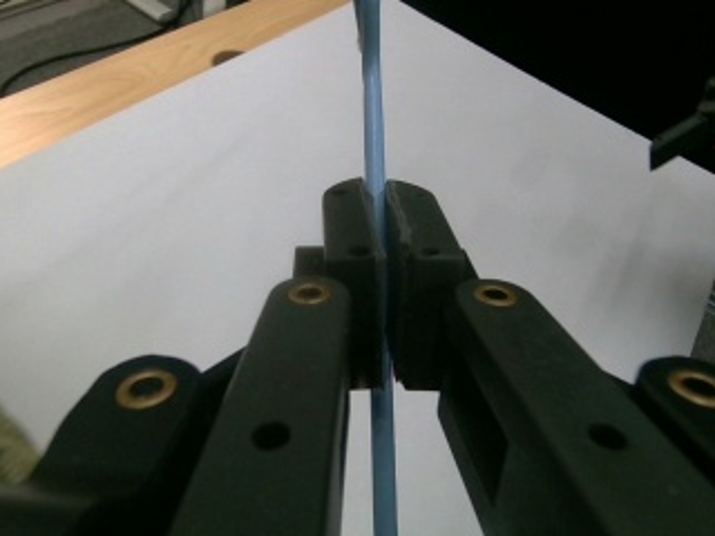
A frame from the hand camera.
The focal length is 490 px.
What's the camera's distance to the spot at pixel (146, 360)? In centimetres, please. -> Roughly 6.7 centimetres.
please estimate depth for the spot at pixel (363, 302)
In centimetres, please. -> 9.0 centimetres.
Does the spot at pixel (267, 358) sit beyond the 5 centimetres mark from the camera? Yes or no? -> Yes.
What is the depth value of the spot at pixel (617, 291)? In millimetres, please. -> The spot at pixel (617, 291) sits about 415 millimetres away.
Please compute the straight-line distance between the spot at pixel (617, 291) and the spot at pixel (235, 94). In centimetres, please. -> Approximately 39.2 centimetres.
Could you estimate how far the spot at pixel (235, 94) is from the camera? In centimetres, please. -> It's roughly 46.9 centimetres from the lens.
